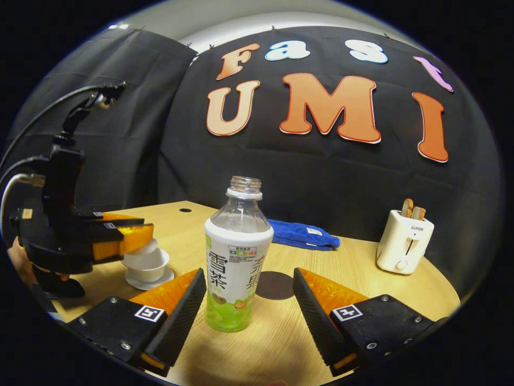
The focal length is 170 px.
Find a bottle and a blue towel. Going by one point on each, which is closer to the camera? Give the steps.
Bottle: pixel (237, 228), depth ≈ 11.2 cm
Blue towel: pixel (297, 235), depth ≈ 46.5 cm
Depths: 11.2 < 46.5
Closer to the camera: bottle
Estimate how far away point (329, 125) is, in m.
0.458
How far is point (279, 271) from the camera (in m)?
0.313
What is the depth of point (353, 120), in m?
0.411
